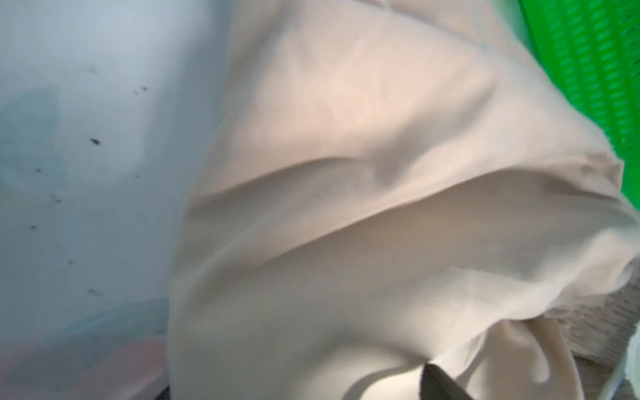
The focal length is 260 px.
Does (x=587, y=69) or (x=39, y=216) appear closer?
(x=39, y=216)

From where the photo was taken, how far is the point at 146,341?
0.09 metres

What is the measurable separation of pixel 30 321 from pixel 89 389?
2.6 cm

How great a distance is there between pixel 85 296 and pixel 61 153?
0.04 m

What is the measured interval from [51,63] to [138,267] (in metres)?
0.07

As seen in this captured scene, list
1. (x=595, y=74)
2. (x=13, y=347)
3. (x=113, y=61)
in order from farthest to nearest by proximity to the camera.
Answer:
(x=595, y=74), (x=113, y=61), (x=13, y=347)

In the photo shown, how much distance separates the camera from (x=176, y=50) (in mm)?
100

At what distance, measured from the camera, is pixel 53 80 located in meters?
0.08

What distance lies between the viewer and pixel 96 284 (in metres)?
0.08

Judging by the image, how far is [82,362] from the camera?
0.08m

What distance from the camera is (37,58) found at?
8.2 cm

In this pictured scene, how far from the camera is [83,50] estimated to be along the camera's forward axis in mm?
87

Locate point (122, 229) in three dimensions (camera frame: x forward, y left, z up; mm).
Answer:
(87, 67, -10)

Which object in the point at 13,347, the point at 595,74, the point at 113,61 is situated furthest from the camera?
the point at 595,74

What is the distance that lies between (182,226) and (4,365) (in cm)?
5.9

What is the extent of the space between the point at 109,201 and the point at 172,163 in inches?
0.91

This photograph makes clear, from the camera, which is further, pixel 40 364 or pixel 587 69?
pixel 587 69

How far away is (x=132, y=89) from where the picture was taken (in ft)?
0.30

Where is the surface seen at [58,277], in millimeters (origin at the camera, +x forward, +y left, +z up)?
(77, 81, -22)

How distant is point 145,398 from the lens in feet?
0.28

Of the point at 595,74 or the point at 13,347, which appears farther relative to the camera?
the point at 595,74

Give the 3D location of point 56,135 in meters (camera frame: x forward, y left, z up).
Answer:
(0.081, 0.083, 0.019)

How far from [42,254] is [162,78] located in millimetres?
66
